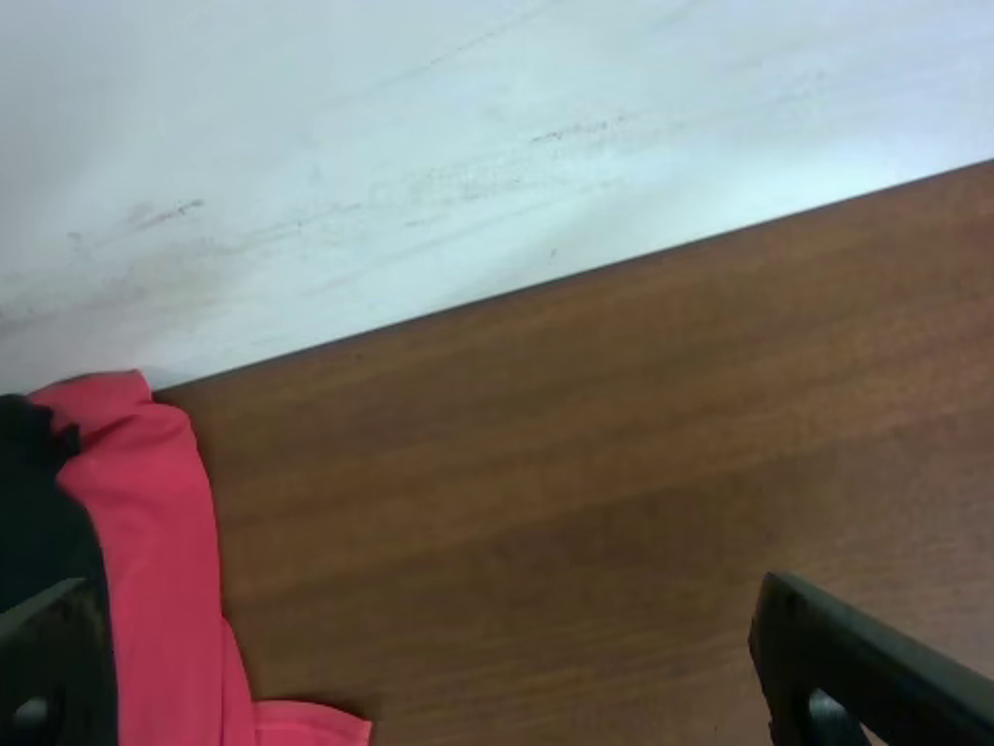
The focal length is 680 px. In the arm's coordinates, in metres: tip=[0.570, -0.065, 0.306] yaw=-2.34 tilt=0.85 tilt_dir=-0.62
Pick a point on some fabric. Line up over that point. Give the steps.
Fabric: pixel (133, 477)
Where the gripper would land: (517, 638)
Error right in the image: about -0.238 m
Error up in the image: about 0.093 m
Image right, in the arm's axes = (cos(yaw), sin(yaw)) = (cos(-2.34), sin(-2.34)) = (-0.696, -0.718)
Image up, in the arm's axes = (-sin(yaw), cos(yaw)) = (0.718, -0.696)
Move = error right * image right + error up * image up = -0.238 * (-0.696, -0.718) + 0.093 * (0.718, -0.696) = (0.232, 0.106) m
New position = tip + move = (0.570, -0.065) + (0.232, 0.106) = (0.802, 0.041) m
Distance to move = sqrt(0.232^2 + 0.106^2) = 0.255 m
Already lined up (within 0.02 m)? 0.255 >= 0.02, so no
